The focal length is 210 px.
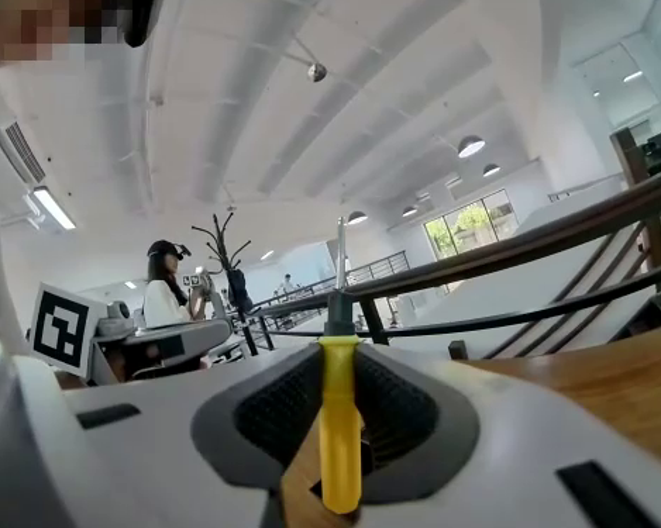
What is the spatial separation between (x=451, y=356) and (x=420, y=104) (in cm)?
448.7

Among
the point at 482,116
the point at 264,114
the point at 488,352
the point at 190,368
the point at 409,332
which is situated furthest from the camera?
the point at 482,116

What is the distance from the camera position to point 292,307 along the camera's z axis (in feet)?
4.783

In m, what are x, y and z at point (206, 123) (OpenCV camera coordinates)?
(-1.920, -2.111, 2.610)

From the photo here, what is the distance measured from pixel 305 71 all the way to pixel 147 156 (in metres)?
2.629

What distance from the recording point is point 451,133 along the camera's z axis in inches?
170.88

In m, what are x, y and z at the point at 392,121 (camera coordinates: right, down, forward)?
(1.329, -3.051, 3.917)

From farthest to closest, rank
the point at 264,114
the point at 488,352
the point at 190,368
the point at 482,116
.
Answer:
the point at 482,116
the point at 264,114
the point at 488,352
the point at 190,368

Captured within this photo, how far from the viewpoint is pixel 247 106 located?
2528 millimetres

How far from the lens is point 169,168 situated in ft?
10.261

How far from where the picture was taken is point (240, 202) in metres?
5.171

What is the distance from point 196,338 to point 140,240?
5622 mm

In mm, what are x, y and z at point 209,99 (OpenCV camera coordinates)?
(-1686, -2212, 2216)

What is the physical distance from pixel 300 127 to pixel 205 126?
1733 mm

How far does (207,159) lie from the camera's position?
3431 millimetres

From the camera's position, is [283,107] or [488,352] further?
[283,107]

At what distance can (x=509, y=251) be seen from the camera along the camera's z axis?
0.479 meters

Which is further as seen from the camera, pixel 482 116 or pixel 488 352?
pixel 482 116

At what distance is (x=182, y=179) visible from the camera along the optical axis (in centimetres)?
359.1

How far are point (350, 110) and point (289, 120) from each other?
3.752ft

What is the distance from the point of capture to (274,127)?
10.919ft

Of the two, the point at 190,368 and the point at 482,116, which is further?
the point at 482,116

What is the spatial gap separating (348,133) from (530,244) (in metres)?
4.603
